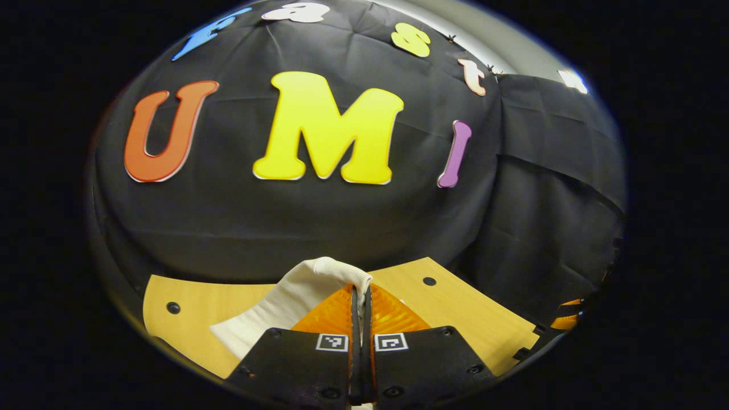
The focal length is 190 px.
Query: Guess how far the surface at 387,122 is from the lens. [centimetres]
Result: 41.5 centimetres from the camera.
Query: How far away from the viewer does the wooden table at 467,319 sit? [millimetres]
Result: 367 millimetres, roughly.
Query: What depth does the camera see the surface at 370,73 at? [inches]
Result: Depth: 13.4 inches.
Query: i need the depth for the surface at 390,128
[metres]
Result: Close to 0.425 metres.
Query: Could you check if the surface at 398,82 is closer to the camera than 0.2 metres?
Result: no
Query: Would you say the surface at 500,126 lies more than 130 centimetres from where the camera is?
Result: no
